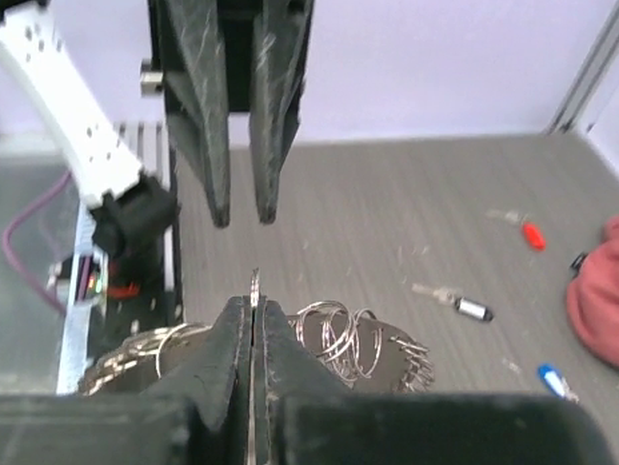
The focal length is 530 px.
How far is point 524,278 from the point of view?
71.6 cm

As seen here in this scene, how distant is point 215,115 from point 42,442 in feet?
0.564

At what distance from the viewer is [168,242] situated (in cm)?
68.3

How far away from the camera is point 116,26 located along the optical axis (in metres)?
0.733

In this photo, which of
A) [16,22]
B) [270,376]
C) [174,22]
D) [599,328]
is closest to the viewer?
[270,376]

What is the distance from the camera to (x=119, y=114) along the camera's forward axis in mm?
836

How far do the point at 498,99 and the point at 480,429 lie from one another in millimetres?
1014

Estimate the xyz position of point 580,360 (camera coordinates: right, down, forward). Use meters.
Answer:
(0.317, 0.150, 0.637)

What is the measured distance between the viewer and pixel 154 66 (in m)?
0.235

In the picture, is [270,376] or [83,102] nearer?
[270,376]

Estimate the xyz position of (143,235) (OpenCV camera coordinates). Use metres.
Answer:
(-0.176, 0.004, 0.542)

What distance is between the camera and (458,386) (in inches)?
23.43

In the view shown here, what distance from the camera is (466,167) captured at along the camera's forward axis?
86.6cm

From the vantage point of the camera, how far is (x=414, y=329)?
0.641m

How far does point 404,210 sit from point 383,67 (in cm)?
25.3

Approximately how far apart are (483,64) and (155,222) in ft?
2.082

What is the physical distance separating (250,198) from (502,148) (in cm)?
44.2

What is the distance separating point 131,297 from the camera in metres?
0.612

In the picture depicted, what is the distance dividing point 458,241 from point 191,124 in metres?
0.584

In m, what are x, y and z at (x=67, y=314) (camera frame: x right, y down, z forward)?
(-0.287, 0.097, 0.595)

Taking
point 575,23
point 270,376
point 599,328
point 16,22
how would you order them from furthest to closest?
point 575,23, point 599,328, point 16,22, point 270,376

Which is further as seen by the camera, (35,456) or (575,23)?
(575,23)
